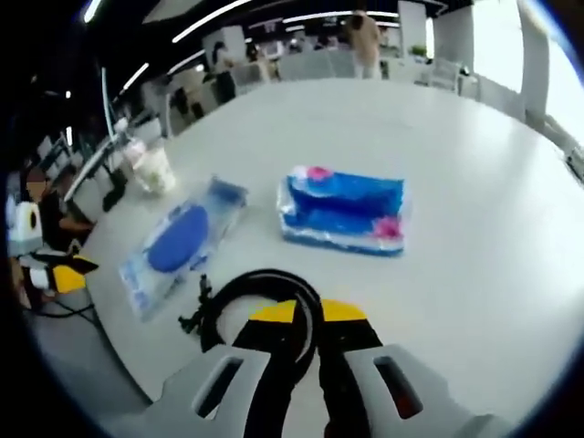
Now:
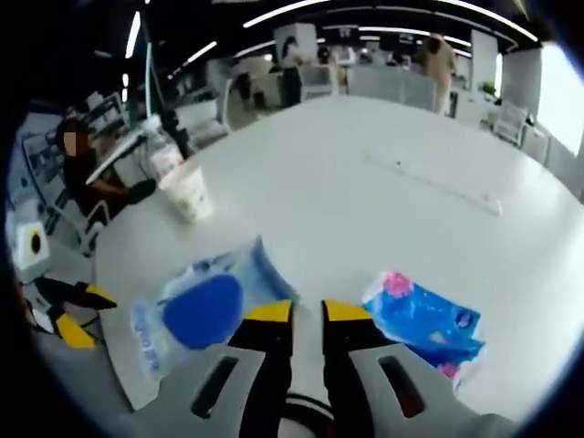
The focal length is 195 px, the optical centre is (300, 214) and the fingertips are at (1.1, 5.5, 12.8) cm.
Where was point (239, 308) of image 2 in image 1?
[206, 224]
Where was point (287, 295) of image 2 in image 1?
[239, 195]
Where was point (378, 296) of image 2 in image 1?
[303, 181]
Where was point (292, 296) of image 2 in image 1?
[244, 194]
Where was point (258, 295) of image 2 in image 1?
[219, 210]
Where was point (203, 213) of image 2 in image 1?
[169, 185]
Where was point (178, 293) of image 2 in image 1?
[158, 237]
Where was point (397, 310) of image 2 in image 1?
[323, 187]
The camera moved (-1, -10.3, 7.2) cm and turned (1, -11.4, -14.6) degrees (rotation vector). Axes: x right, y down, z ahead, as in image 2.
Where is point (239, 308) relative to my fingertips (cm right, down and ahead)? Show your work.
Same point in image 1: (206, 224)
Lens distortion: too large to triangulate
Depth by eye: about 16.7 cm
Right of the camera: about -5.9 cm
Down from the camera: about 9.2 cm
From the fingertips = (right, down, depth) - fingertips = (-5.9, 9.2, 16.7) - (1.1, 5.5, 12.8) = (-7.0, 3.7, 3.9) cm
Between the fingers? no
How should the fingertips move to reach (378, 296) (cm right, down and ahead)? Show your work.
Same point in image 1: (303, 181)
Lens distortion: too large to triangulate
Depth by eye: about 14.9 cm
Right of the camera: about 6.8 cm
Down from the camera: about 7.1 cm
From the fingertips = (right, down, depth) - fingertips = (6.8, 7.1, 14.9) - (1.1, 5.5, 12.8) = (5.7, 1.6, 2.1) cm
Between the fingers? no
